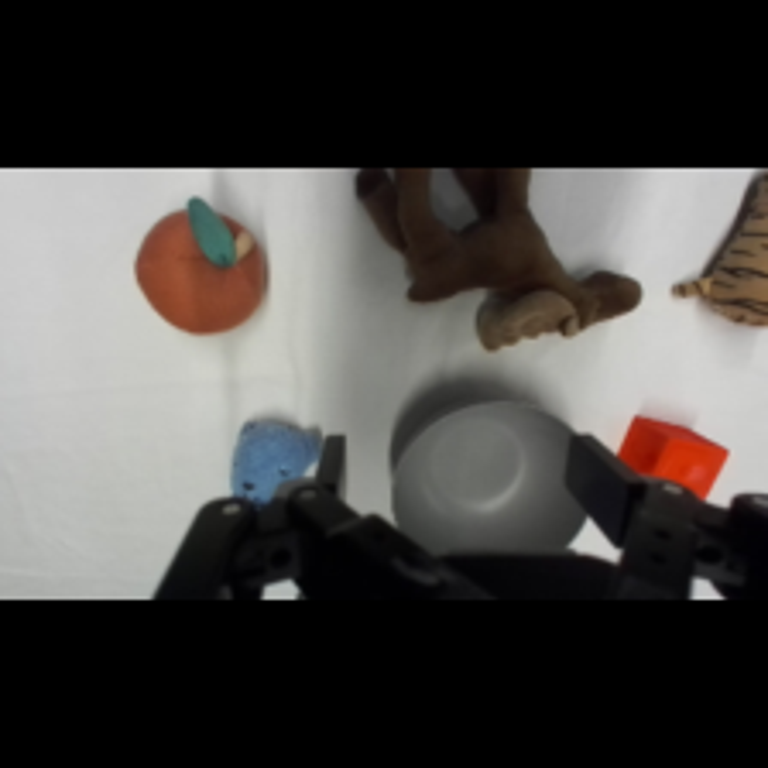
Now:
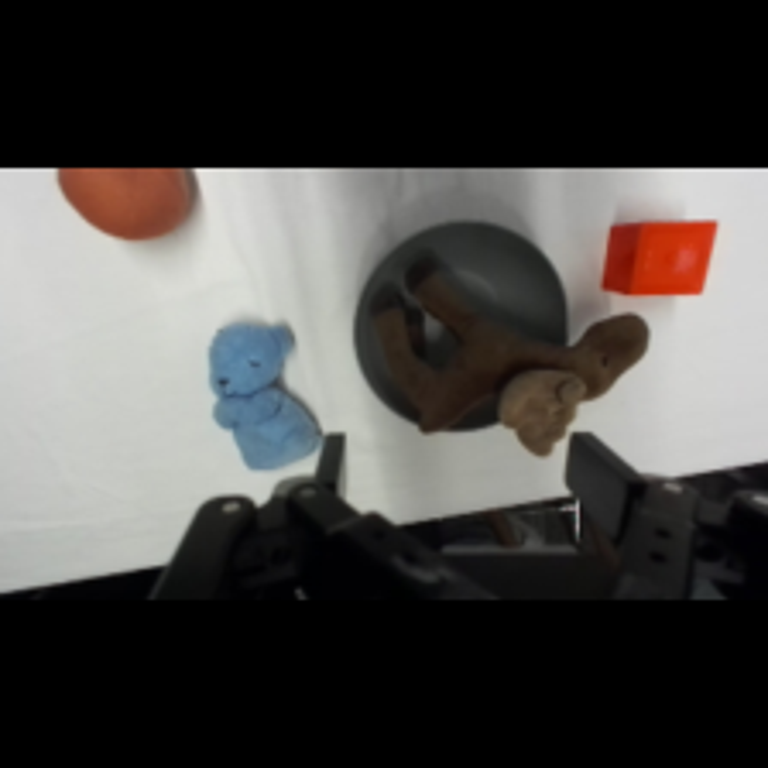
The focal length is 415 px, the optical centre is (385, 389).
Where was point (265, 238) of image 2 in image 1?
[322, 348]
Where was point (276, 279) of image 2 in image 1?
[321, 387]
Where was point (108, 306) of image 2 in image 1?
[133, 372]
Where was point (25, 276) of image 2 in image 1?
[47, 320]
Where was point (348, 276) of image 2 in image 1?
[392, 400]
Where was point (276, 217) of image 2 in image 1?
[338, 332]
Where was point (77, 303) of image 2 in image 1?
[99, 360]
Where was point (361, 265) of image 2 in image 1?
[408, 394]
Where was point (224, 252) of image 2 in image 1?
[276, 350]
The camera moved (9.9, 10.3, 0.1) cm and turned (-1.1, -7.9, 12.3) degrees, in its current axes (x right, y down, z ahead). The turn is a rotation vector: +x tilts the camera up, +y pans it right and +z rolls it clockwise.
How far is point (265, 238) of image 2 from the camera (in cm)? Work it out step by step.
In image 1: (322, 348)
Lens distortion: small
Corrected for the turn = (322, 348) rotated by (1.1, 7.9, -12.3) degrees = (371, 349)
Parallax in y = 349 - 238 = 111 px
Pixels from centre = 349 - 389 = -40 px
Depth = (focal length * move down - pixels from centre * move ahead) / parallax = (415 * 10.3 - (-40) * 0.1) / 111 = (4274.5 - (-4)) / 111 = 4278.5 / 111 = 38.5 cm
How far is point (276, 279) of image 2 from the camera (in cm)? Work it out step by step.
In image 1: (321, 387)
Lens distortion: small
Corrected for the turn = (321, 387) rotated by (1.1, 7.9, -12.3) degrees = (378, 387)
Parallax in y = 387 - 279 = 108 px
Pixels from centre = 387 - 389 = -2 px
Depth = (focal length * move down - pixels from centre * move ahead) / parallax = (415 * 10.3 - (-2) * 0.1) / 108 = (4274.5 - (-0.2)) / 108 = 4274.7 / 108 = 39.6 cm
